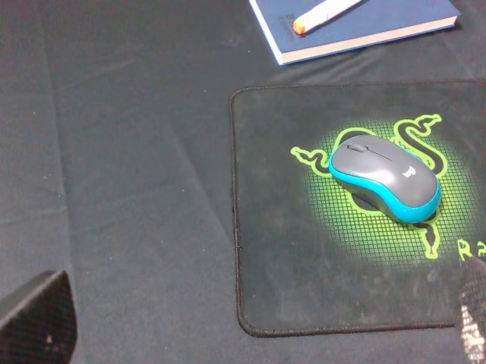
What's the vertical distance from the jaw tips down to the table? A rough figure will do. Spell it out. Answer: Twenty-two centimetres.
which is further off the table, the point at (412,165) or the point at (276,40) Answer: The point at (412,165).
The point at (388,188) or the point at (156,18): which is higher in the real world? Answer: The point at (388,188).
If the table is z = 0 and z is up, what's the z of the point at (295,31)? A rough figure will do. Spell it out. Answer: Two centimetres.
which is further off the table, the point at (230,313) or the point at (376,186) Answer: The point at (376,186).
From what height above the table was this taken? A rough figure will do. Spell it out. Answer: Thirty-four centimetres.
